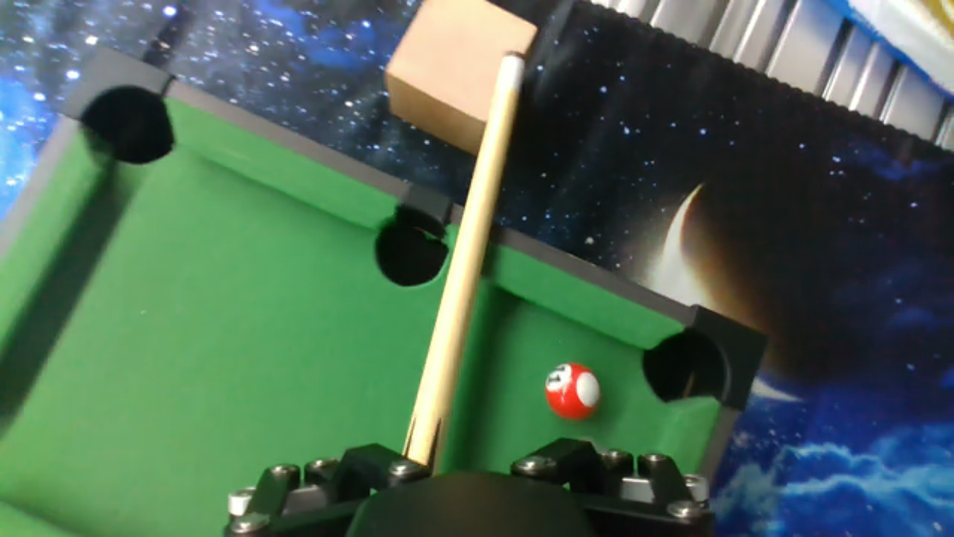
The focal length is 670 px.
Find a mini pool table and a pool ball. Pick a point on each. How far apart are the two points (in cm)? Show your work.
Mini pool table: pixel (224, 343), depth ≈ 31.7 cm
Pool ball: pixel (574, 391), depth ≈ 30.1 cm
Difference across the image ≈ 16.4 cm
Depth difference = 31.7 − 30.1 = 1.6 cm
Straight-line distance = √(difference across the image² + depth difference²) = √(16.4² + 1.6²) = 16.5 cm
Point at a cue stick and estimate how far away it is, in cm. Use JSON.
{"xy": [465, 255], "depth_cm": 30.3}
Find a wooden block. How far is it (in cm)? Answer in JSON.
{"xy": [458, 55], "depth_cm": 34.2}
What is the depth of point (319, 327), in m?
0.321
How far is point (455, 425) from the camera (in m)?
0.318
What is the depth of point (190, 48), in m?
0.392
